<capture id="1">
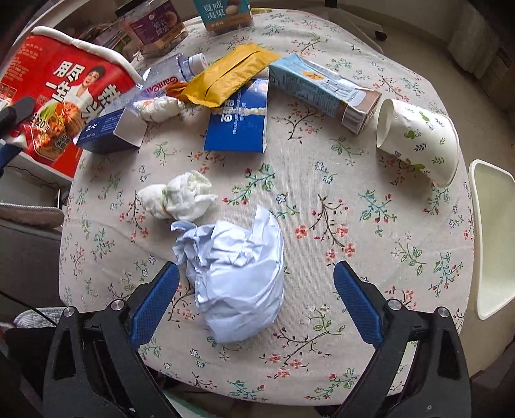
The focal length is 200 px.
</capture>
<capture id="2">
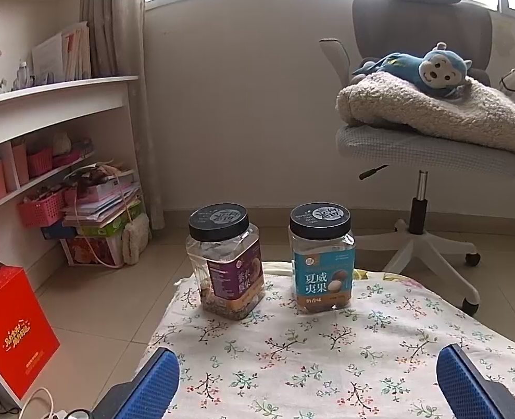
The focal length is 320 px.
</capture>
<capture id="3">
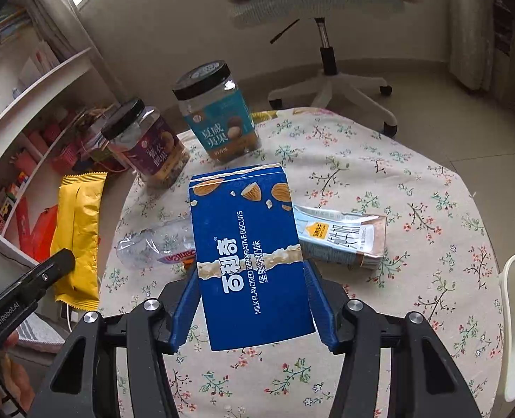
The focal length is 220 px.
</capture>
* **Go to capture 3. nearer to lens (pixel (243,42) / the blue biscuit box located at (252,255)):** blue biscuit box located at (252,255)
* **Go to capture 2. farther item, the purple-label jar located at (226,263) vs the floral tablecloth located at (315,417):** purple-label jar
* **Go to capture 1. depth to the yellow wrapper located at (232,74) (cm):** 17
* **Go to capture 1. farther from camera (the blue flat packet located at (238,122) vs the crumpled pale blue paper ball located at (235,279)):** blue flat packet
